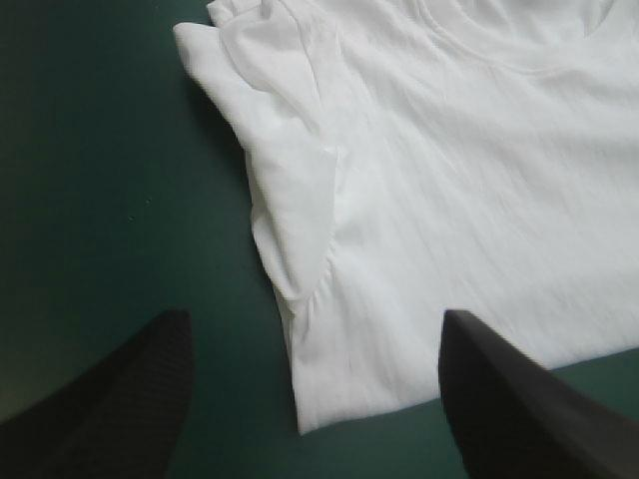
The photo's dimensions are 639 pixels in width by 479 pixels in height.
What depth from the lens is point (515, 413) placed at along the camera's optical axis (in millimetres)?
81

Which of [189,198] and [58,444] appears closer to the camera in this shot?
[58,444]

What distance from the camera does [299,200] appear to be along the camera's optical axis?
0.964ft

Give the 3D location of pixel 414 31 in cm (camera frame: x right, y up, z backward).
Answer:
(6.8, 12.6, -33.9)

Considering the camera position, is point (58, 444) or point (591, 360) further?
point (591, 360)

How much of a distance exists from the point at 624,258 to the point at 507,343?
0.904 ft

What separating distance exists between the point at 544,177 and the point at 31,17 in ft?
1.122

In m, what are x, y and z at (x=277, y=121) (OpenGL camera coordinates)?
(-0.023, 0.056, -0.296)

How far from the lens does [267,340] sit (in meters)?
0.279

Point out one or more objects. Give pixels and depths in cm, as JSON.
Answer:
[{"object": "tucked sleeve", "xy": [290, 190], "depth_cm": 29.0}]

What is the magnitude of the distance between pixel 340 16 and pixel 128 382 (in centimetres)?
30.2

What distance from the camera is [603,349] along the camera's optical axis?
0.303 m

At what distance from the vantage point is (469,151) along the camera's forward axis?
327mm

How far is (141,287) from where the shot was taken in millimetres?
276

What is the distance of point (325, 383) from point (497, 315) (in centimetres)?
11.2

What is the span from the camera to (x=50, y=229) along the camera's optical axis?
0.277 metres

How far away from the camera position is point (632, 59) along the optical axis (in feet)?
1.170
